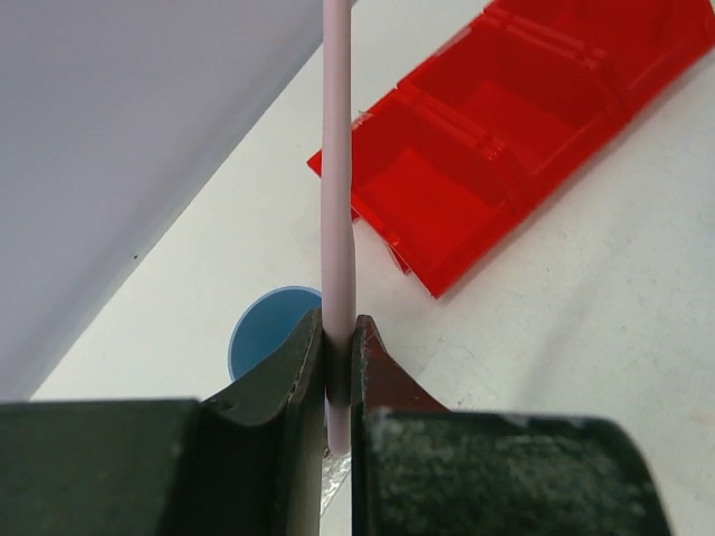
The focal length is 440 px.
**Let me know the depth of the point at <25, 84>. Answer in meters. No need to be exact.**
0.43 m

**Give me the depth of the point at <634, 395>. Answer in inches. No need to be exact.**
13 in

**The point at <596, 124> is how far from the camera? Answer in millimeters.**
391 mm

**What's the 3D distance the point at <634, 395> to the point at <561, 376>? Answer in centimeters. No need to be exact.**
5 cm

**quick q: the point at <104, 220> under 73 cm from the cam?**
yes

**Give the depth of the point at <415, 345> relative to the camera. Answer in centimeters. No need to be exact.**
41 cm

